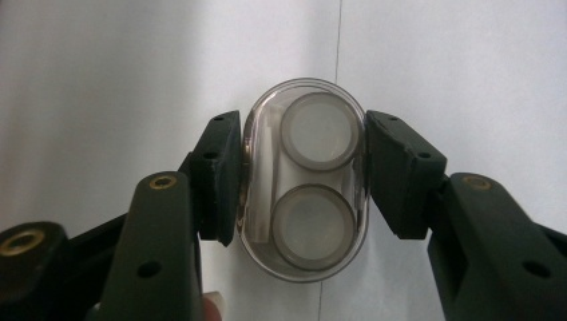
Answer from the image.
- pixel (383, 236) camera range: 0.107 m
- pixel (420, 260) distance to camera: 0.105 m
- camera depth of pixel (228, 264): 0.106 m
